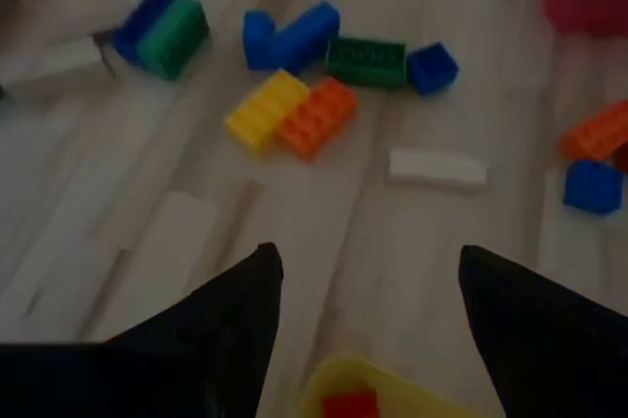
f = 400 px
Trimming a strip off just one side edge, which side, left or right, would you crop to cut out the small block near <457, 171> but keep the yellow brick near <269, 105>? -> right
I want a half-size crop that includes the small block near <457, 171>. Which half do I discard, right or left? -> left
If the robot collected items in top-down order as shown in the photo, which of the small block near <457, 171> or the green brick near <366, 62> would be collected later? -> the small block
